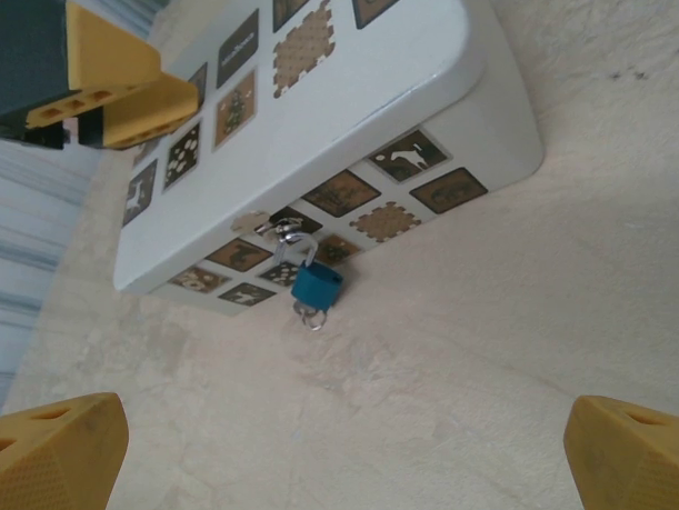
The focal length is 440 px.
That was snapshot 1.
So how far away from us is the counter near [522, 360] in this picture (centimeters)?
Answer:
17.7
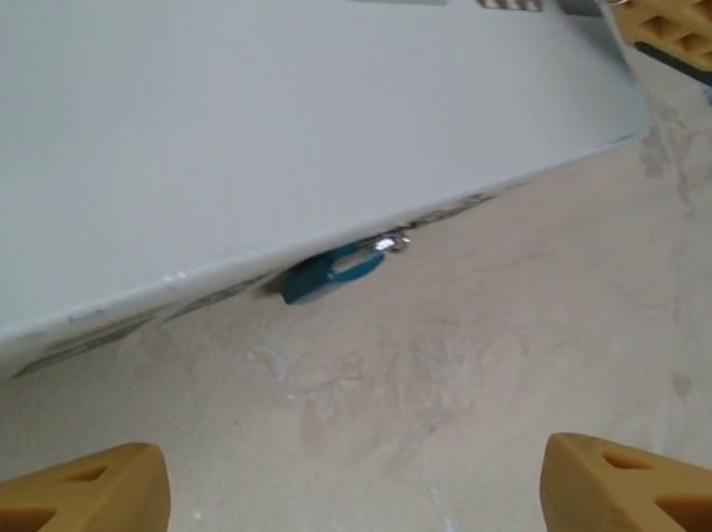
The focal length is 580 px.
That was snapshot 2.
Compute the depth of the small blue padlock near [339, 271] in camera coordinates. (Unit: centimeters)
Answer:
16.3
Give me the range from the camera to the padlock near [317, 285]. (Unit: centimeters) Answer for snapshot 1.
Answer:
23.8
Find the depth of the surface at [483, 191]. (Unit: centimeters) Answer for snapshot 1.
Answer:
21.0
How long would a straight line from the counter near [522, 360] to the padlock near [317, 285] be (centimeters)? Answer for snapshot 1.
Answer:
10.9
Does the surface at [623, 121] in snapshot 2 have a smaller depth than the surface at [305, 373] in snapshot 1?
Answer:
yes
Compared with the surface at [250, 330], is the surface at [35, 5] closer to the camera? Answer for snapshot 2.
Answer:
yes
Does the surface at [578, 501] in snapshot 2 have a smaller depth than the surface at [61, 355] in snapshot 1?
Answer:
yes
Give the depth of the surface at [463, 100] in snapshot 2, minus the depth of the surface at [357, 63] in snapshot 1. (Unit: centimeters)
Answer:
-3.4
